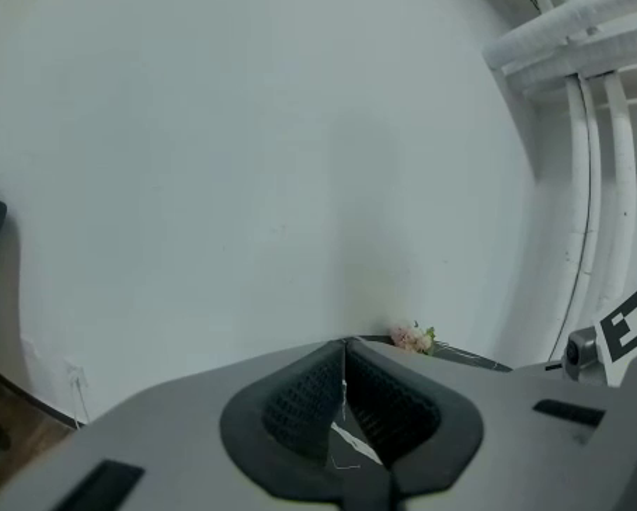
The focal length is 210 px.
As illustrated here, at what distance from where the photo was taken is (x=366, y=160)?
1.980ft

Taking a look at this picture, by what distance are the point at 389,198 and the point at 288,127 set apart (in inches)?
14.89

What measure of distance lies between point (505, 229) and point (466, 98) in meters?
0.67

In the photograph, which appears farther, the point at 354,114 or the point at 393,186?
the point at 393,186

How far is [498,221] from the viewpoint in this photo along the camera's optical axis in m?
0.81

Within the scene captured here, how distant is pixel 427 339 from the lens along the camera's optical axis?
60.0 centimetres

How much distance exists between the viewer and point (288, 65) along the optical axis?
1.623 feet

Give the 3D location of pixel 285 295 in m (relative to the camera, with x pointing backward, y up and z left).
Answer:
(-0.623, -0.118, 0.097)

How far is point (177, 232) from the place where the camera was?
0.52 metres

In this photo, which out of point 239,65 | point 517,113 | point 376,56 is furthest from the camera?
point 517,113

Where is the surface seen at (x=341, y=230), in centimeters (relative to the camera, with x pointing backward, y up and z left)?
(-62.7, 7.3, -6.8)

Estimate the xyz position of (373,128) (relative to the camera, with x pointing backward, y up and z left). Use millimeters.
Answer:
(-589, 403, -169)

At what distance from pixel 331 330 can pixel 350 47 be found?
0.95 metres

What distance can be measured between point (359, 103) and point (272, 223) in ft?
1.52

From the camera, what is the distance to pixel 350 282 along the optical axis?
2.184ft

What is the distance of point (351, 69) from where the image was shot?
534 millimetres

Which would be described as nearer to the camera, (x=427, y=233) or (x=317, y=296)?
(x=317, y=296)

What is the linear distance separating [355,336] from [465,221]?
635 millimetres

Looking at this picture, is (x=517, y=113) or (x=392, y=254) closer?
(x=392, y=254)

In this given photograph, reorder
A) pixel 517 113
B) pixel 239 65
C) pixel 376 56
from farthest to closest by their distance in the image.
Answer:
pixel 517 113, pixel 376 56, pixel 239 65

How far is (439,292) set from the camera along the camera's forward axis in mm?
775

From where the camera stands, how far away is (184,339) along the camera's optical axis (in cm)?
57.6

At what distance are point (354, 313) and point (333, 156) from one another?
0.50 m
